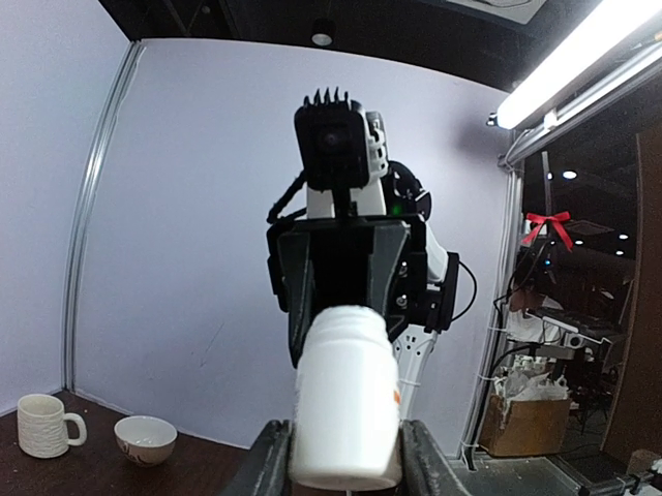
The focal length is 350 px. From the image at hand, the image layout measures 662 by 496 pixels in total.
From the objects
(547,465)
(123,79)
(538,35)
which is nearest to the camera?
(547,465)

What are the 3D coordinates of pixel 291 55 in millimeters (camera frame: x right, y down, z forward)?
(-124, -509, 765)

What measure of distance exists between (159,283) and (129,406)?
32.9 centimetres

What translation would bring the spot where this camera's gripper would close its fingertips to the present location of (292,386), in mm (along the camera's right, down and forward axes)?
(-107, 228, 629)

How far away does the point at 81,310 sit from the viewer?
714 millimetres

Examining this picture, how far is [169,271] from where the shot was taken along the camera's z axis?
0.729 m

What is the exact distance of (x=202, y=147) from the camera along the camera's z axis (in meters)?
0.747

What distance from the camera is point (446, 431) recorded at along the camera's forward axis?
72.5 centimetres

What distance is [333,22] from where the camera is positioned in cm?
228.5

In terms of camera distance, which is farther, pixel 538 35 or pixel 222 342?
pixel 538 35

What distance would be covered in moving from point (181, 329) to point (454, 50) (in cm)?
281.1

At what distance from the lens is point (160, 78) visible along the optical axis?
75.4cm

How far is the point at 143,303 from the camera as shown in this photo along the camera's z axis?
722mm

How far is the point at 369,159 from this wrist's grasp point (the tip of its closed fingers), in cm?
14.2

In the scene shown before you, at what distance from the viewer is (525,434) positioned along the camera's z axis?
27.99 inches

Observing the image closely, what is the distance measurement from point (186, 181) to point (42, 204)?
1.163 ft

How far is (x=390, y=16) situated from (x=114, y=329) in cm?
263.1

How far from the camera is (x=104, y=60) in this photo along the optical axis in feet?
2.155

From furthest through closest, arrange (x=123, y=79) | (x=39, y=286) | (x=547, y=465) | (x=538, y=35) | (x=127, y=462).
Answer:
(x=538, y=35) → (x=123, y=79) → (x=547, y=465) → (x=39, y=286) → (x=127, y=462)

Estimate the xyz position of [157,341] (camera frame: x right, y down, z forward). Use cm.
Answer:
(-42.5, 19.2, 71.8)

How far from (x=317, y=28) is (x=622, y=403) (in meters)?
3.859

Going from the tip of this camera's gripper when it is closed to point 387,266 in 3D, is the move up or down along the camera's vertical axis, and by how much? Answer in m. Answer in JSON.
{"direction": "up", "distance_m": 0.049}

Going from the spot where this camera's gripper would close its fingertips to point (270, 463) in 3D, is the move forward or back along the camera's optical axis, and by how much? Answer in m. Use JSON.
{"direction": "back", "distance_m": 0.022}

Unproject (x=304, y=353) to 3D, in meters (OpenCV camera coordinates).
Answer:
(-0.011, 0.030, 0.106)

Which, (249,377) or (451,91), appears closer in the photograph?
(249,377)

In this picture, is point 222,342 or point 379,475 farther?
point 222,342

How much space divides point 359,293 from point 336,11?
2.731m
